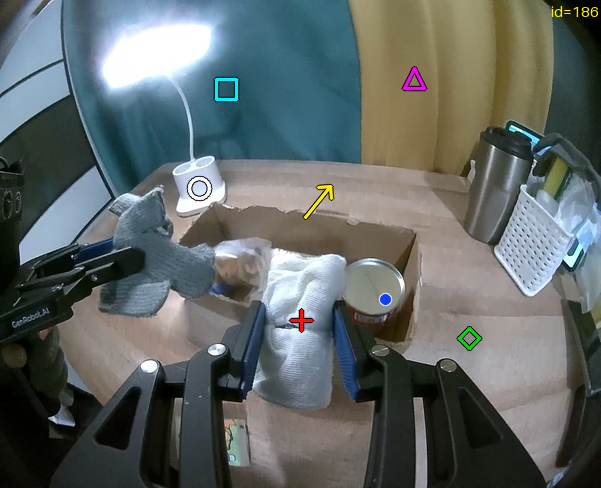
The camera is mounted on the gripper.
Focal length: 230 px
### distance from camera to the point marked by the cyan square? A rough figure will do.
Around 0.41 m.

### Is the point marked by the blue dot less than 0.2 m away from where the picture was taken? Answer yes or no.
Yes.

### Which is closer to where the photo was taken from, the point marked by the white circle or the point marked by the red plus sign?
The point marked by the red plus sign.

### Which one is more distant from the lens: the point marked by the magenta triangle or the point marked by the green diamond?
The point marked by the magenta triangle.

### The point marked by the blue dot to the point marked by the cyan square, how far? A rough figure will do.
Around 0.51 m.

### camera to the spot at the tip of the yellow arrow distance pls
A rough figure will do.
Around 0.42 m.

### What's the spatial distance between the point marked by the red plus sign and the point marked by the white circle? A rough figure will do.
Around 0.39 m.

